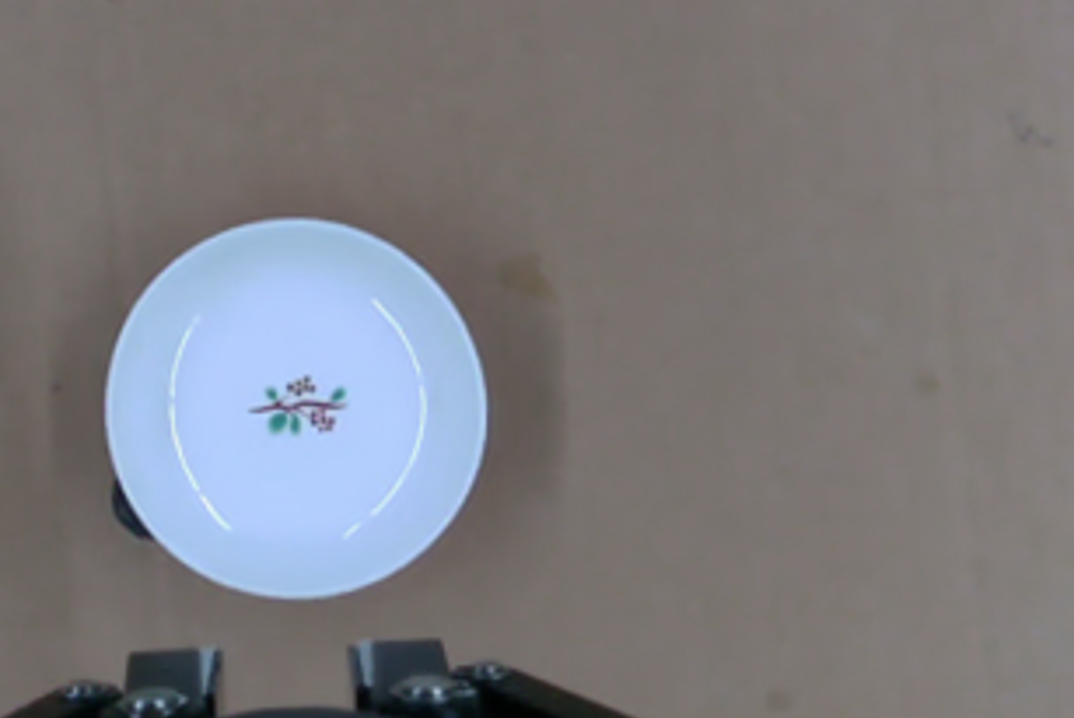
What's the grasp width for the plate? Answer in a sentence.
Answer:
From the image, the width of the plate is estimated at 103mm.
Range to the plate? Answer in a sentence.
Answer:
The z-distance from the camera to the plate is 434mm.
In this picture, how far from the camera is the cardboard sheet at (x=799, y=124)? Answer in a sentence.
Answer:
The camera is separated from the cardboard sheet by 432mm.
